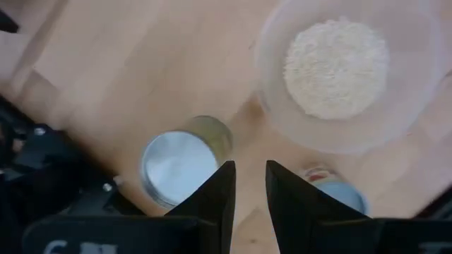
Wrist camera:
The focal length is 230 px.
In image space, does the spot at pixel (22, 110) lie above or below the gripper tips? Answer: Above.
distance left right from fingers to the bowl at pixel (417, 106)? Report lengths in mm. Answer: Right 188 millimeters.
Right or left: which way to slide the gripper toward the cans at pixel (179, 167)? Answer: Left.
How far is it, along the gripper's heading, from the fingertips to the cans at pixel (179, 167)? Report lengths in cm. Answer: 6.2 centimeters.
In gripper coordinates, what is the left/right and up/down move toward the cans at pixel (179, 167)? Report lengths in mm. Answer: Left 49 millimeters; down 34 millimeters.
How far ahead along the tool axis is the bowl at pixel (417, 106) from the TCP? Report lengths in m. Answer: 0.136 meters.
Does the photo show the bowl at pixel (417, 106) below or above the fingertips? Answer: Above.
